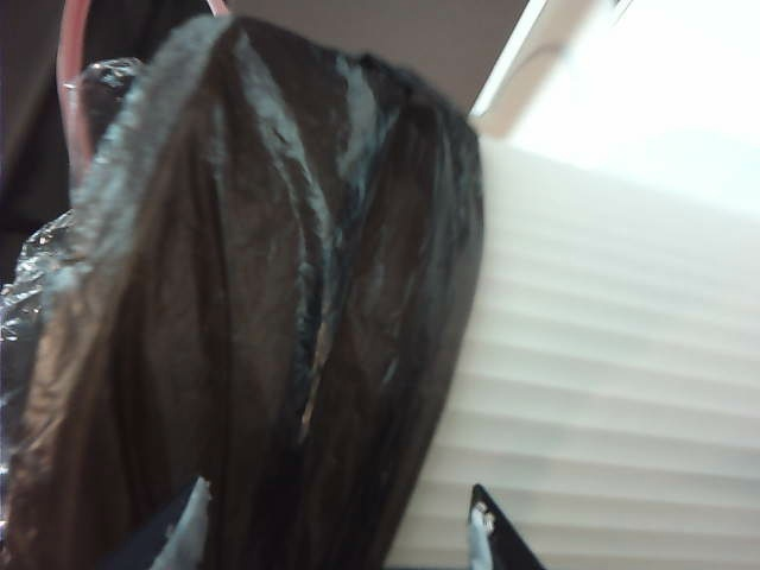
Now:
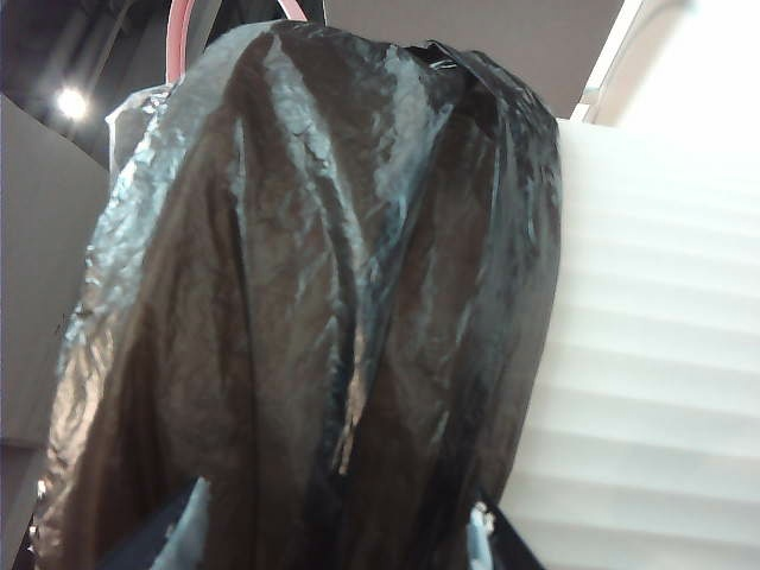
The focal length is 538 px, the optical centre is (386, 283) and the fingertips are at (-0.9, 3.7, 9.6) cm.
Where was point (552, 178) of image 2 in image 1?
[477, 177]
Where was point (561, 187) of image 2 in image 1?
[483, 184]
